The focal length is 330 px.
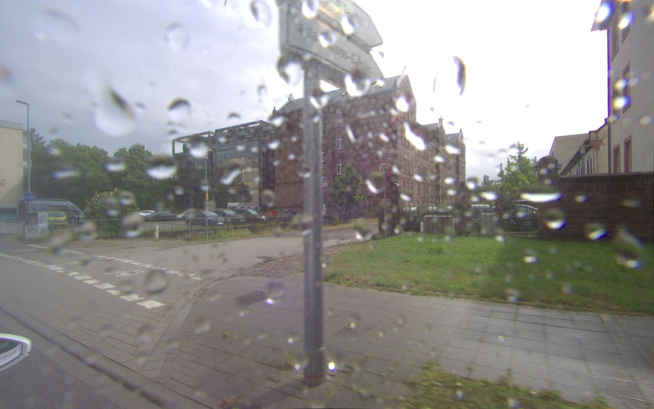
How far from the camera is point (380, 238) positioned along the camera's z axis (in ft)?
42.7

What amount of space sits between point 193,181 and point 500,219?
67.4 m

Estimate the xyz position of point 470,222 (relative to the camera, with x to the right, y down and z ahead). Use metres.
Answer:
(5.68, 0.45, 13.28)

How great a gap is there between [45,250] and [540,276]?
692 inches

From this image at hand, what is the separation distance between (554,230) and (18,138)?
72.0 meters

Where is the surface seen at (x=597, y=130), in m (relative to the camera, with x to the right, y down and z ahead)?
(18.35, -5.21, 22.68)

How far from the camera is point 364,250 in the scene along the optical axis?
10.7m

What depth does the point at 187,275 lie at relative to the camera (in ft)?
25.4

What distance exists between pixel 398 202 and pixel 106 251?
474 inches

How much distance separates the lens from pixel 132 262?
959 cm

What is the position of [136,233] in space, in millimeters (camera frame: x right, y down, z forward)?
(-12346, 1441, 21565)

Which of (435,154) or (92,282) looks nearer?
(92,282)

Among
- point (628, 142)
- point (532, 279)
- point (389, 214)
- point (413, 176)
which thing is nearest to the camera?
point (532, 279)

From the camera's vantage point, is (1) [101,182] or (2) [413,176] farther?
(1) [101,182]

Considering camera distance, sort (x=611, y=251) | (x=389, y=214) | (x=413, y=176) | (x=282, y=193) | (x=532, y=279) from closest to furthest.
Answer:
1. (x=532, y=279)
2. (x=611, y=251)
3. (x=389, y=214)
4. (x=413, y=176)
5. (x=282, y=193)

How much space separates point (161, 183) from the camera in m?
66.6

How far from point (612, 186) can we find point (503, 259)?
262 inches

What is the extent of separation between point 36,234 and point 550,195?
26.3 meters

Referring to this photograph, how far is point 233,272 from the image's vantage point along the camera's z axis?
8.14 m

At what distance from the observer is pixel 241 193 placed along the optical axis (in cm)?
6322

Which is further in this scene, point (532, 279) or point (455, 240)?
point (455, 240)

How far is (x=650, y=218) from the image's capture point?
34.6ft

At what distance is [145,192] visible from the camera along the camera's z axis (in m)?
63.1
